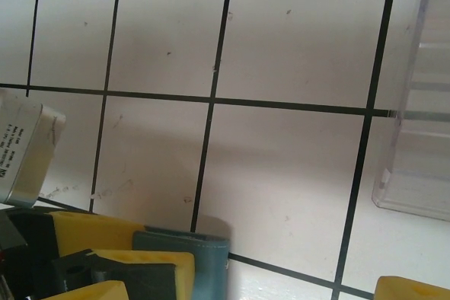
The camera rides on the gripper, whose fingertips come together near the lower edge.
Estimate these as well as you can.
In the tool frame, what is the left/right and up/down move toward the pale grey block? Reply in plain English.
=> The gripper is lined up with the pale grey block once it moves 9.1 centimeters left and 3.2 centimeters up.
